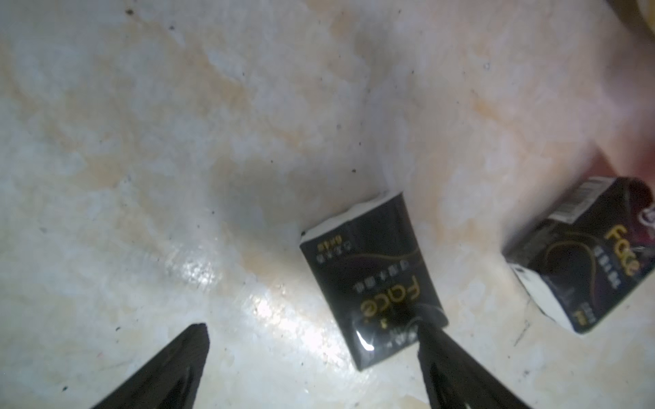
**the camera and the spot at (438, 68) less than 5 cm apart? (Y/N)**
N.

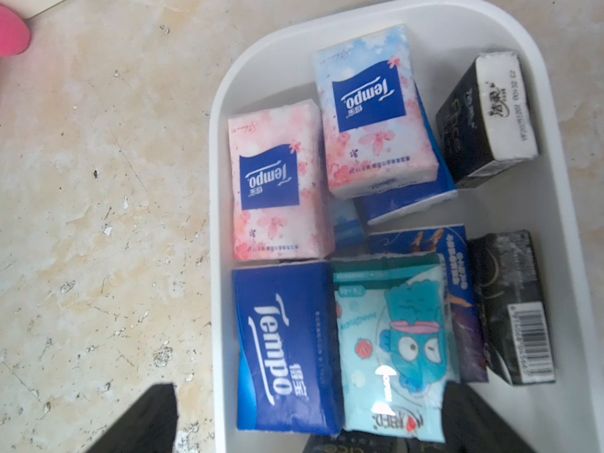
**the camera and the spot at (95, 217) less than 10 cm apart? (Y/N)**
N.

